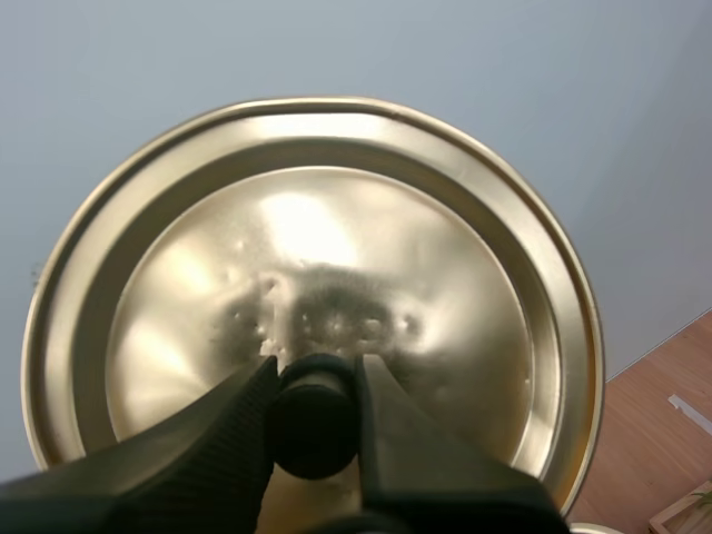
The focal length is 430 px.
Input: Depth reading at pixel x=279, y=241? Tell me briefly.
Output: The photo places pixel x=279, y=241 at a depth of 13.9 cm.
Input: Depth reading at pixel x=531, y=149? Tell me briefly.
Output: The photo places pixel x=531, y=149 at a depth of 34.6 cm.
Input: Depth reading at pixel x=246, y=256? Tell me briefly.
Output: The photo places pixel x=246, y=256 at a depth of 13.9 cm.
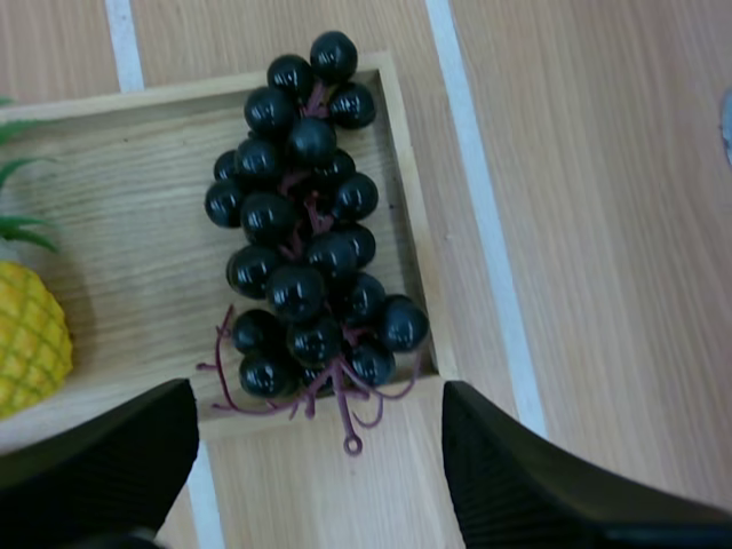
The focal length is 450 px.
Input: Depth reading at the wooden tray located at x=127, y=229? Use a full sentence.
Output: The photo places the wooden tray located at x=127, y=229 at a depth of 21.1 cm.
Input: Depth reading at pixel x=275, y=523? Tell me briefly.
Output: The photo places pixel x=275, y=523 at a depth of 21.4 cm.
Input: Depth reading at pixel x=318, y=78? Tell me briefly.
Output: The photo places pixel x=318, y=78 at a depth of 19.2 cm.
